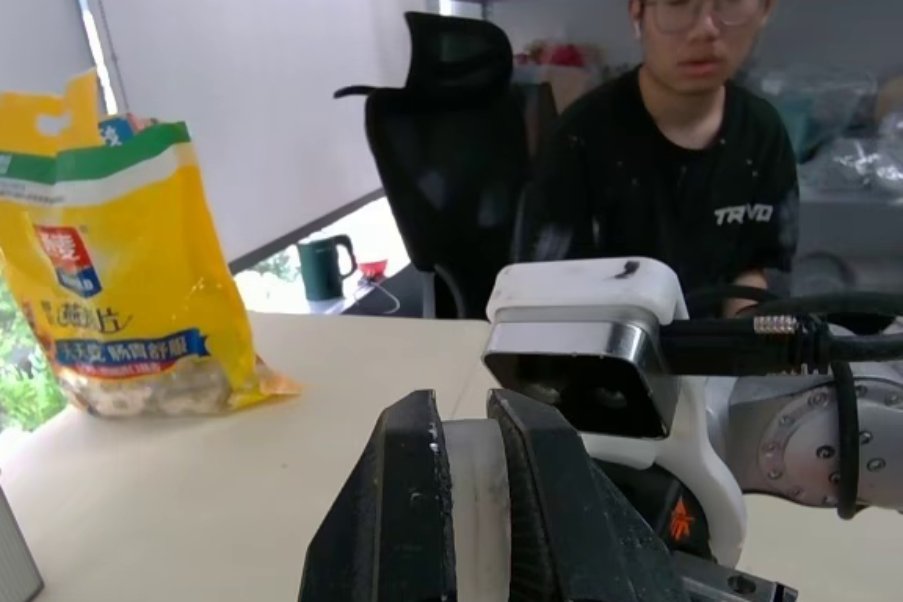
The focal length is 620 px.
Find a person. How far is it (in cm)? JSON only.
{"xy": [684, 127], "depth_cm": 91.0}
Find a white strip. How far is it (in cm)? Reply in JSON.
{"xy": [478, 582], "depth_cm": 8.0}
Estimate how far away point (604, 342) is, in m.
0.14
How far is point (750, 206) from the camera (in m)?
0.95
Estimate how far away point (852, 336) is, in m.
0.13
